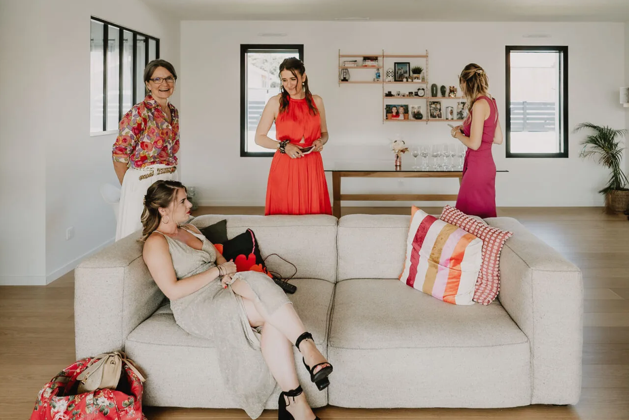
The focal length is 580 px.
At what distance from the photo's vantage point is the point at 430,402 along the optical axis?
2.39m

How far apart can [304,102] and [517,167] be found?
553 centimetres

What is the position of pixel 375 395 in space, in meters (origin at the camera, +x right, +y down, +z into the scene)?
(0.25, 0.75, 2.38)

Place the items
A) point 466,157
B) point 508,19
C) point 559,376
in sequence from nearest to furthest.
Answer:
point 559,376, point 466,157, point 508,19

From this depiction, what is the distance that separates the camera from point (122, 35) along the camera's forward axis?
6.15m

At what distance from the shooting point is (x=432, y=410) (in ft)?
8.13

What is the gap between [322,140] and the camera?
385 cm

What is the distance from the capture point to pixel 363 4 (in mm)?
6902

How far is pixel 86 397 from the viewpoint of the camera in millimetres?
2110

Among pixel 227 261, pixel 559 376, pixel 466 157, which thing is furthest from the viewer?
pixel 466 157

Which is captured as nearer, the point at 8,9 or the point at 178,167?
the point at 8,9

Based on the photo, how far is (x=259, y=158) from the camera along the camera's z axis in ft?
27.7

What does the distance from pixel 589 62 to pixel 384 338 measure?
24.3 feet

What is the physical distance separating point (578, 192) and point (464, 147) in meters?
2.13

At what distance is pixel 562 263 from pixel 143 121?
2.37 meters

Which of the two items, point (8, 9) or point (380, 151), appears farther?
point (380, 151)

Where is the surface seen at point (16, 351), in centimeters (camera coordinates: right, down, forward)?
(-160, 76, 313)

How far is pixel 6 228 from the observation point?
14.9 feet

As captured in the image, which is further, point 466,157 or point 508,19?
point 508,19

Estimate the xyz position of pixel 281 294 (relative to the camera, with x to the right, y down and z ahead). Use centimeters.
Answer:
(-13, 33, 231)

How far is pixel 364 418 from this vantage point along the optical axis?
2.40m

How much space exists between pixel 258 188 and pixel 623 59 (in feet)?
18.0

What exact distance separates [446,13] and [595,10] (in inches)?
71.1
